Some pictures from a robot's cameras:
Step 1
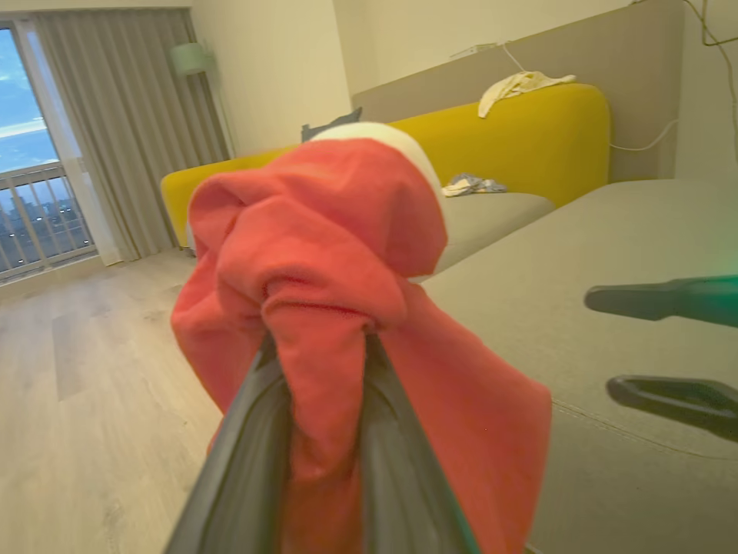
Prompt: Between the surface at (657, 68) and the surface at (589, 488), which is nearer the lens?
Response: The surface at (589, 488)

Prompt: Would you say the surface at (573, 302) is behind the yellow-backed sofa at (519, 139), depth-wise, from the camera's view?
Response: No

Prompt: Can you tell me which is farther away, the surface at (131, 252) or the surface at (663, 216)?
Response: The surface at (131, 252)

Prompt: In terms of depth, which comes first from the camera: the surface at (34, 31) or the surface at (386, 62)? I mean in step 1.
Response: The surface at (386, 62)

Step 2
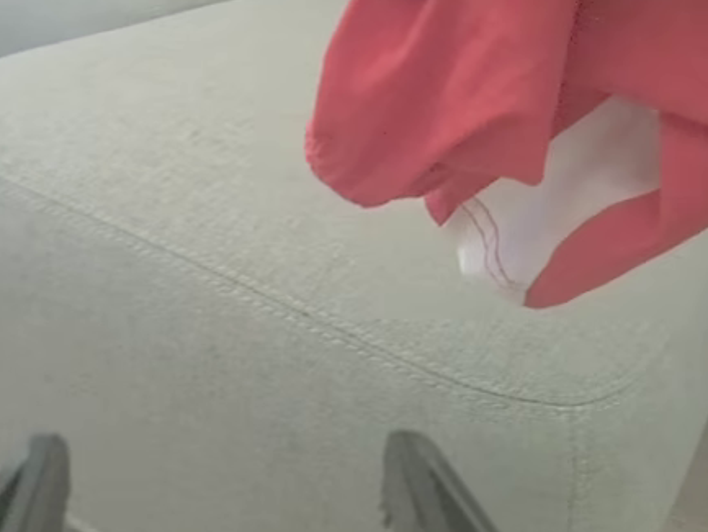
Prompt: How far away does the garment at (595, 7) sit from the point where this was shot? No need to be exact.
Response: 0.2 m

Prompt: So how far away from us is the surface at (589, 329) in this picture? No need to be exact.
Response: 0.4 m

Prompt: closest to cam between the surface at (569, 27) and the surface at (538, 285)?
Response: The surface at (569, 27)

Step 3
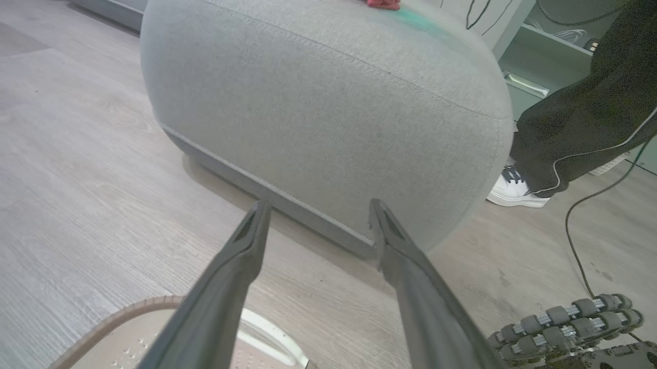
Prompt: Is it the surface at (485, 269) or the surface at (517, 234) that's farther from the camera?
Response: The surface at (517, 234)

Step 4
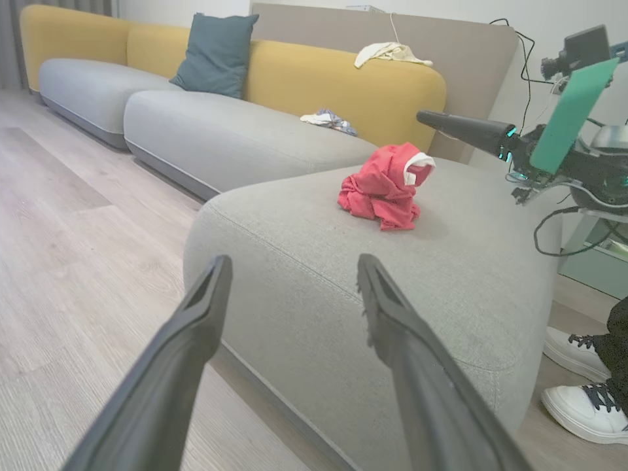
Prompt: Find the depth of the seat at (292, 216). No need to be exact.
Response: 0.5 m

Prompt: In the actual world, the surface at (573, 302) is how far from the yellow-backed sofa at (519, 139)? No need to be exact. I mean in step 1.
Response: 1.0 m

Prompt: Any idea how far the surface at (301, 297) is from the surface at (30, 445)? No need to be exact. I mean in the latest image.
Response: 0.5 m

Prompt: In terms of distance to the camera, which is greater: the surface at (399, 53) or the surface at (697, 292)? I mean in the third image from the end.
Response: The surface at (697, 292)

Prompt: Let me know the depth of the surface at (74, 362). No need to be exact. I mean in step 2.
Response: 0.5 m

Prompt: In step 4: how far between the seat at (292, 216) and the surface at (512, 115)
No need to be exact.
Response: 1.4 m

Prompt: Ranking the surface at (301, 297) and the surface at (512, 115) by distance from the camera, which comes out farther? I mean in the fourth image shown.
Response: The surface at (512, 115)

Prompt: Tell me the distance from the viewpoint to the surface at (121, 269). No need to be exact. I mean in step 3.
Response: 0.4 m

